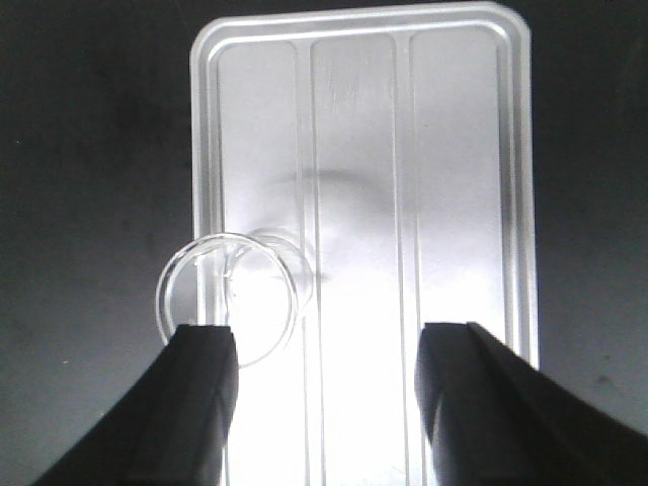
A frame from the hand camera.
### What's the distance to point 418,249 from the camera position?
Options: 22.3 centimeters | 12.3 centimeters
22.3 centimeters

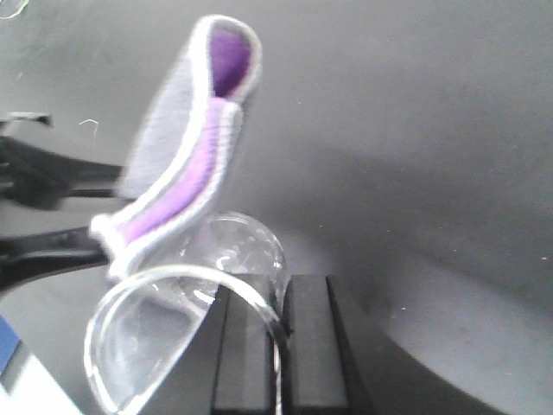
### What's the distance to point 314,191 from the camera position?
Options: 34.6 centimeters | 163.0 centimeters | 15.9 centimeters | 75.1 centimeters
34.6 centimeters

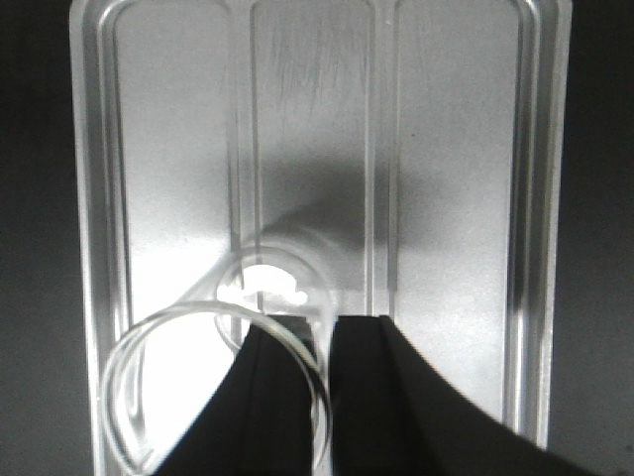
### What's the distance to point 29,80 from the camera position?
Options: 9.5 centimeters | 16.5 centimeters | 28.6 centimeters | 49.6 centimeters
16.5 centimeters

